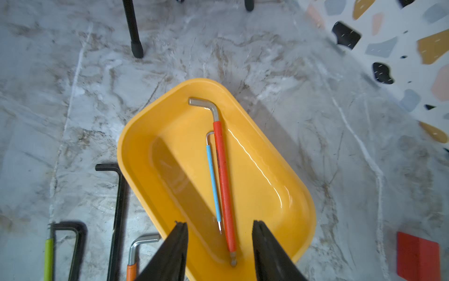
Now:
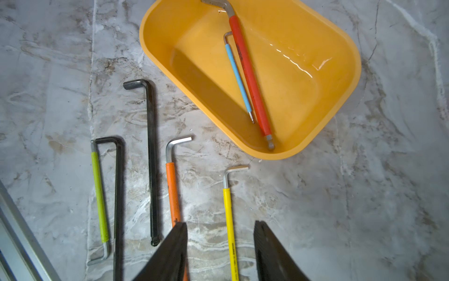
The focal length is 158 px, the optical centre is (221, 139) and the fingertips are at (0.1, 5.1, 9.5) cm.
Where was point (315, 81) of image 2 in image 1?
[281, 201]
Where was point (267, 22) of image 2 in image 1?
[247, 134]
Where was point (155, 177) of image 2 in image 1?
[114, 276]
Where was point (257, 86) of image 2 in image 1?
[229, 197]
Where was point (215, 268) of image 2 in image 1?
out of view
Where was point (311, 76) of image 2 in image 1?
[279, 195]
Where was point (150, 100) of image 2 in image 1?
[122, 187]
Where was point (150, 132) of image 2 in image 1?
[116, 224]
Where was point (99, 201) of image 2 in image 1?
out of view
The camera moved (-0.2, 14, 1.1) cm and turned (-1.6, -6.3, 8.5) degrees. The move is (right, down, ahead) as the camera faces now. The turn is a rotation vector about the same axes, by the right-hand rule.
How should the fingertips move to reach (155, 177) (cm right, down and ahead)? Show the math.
Match in image 1: (114, 276)
Lens distortion: small
With the camera's turn undone = (114, 276) rotated by (1.6, 6.3, -8.5) degrees = (159, 273)
Disparity in y = 273 - 177 = 96 px
Pixels from centre = 273 - 139 = 134 px
Depth = (focal length * move down - pixels from centre * move ahead) / disparity = (158 * 14 - 134 * 1.1) / 96 = (2212 - 147.4) / 96 = 2064.6 / 96 = 21.5 cm
Right of the camera ≈ -9.0 cm
Down from the camera ≈ 4.8 cm
From the fingertips = (right, down, depth) - fingertips = (-9.0, 4.8, 21.5) - (0.1, 5.1, 9.5) = (-9.1, -0.3, 12.0) cm
Between the fingers? no
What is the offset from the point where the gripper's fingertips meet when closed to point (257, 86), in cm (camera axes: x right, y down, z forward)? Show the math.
Match in image 1: (229, 197)
Lens distortion: small, but non-square pixels can throw off triangulation
Depth ≈ 22.4 cm
Right of the camera ≈ 5.2 cm
Down from the camera ≈ -6.9 cm
From the fingertips = (right, down, depth) - fingertips = (5.2, -6.9, 22.4) - (0.1, 5.1, 9.5) = (5.1, -12.0, 12.9) cm
Between the fingers? no
